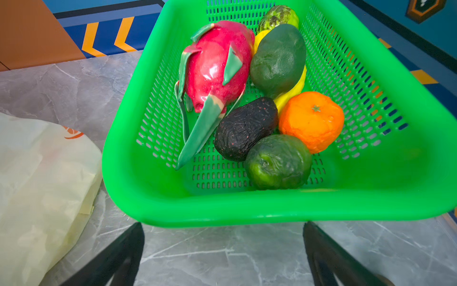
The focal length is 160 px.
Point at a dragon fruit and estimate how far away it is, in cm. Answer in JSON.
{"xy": [216, 58], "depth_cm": 17.4}
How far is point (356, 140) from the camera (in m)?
0.176
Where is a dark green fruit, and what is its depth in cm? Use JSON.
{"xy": [278, 160], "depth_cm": 14.0}
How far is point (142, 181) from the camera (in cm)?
12.9
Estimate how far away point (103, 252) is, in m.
0.071
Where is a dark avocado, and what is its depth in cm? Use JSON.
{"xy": [250, 123], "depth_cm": 16.6}
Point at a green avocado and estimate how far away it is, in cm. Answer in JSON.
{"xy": [280, 57], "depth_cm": 16.8}
